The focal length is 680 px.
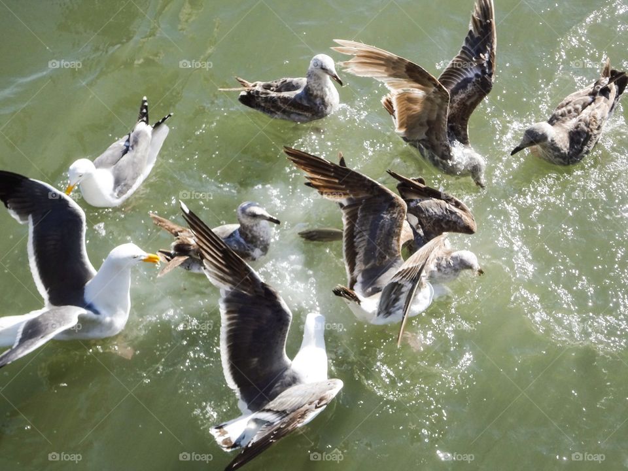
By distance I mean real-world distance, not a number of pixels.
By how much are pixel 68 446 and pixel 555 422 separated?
4.90 meters

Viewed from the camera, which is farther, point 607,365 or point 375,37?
point 375,37

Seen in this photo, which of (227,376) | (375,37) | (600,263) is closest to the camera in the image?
(227,376)

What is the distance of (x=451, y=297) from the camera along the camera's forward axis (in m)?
7.66

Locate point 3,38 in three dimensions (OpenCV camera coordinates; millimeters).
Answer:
(-4350, -2755, 9508)

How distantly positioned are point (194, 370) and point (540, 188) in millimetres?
4886

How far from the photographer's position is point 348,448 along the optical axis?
6609mm

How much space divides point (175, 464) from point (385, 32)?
6.56 m

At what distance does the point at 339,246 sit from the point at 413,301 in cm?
137

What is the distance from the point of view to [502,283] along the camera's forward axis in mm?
7781

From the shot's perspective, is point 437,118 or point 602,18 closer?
point 437,118

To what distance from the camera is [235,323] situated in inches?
243

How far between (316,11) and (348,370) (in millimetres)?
5563

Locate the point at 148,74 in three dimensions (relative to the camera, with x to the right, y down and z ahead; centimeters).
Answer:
(-225, -220, 926)

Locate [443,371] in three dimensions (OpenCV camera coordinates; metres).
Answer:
(1.37, 1.43, 7.13)

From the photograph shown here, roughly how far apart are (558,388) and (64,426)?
200 inches

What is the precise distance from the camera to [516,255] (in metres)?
8.00

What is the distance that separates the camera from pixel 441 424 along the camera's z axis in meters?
6.83

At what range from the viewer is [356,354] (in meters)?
7.16

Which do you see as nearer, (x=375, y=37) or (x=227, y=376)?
(x=227, y=376)

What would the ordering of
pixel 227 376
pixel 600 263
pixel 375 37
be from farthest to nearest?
pixel 375 37 > pixel 600 263 > pixel 227 376

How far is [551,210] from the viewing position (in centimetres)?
844

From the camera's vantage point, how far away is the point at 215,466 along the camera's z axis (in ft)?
21.2
